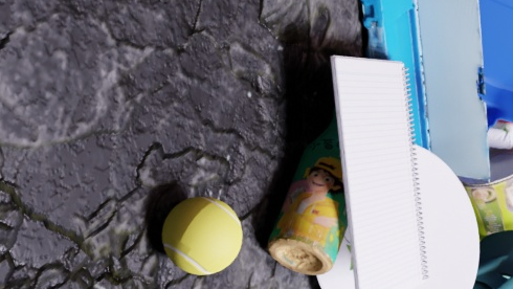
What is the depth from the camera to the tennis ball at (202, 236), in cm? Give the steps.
Edges: (161, 236), (243, 236)
True size across the line of sight ≈ 6.8 cm
Size in the image = 243 - 161 = 82 px
Focal length ≈ 960 px
Depth = focal length × true size / size in the image = 960 × 6.8 / 82 = 79.6 cm
